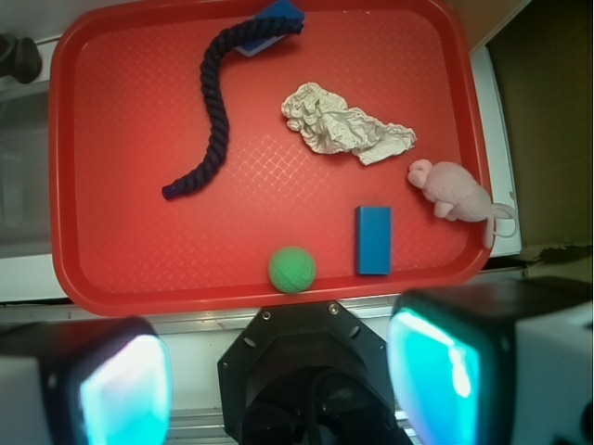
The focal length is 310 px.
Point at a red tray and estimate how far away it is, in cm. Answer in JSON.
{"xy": [121, 250], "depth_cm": 27.6}
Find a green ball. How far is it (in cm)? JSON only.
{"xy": [292, 268], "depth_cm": 24.8}
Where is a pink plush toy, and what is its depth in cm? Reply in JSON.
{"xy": [455, 192], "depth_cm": 25.2}
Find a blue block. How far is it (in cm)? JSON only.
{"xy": [373, 241], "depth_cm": 26.9}
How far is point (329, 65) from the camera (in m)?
0.29
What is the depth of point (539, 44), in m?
0.24
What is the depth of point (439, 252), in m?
0.28
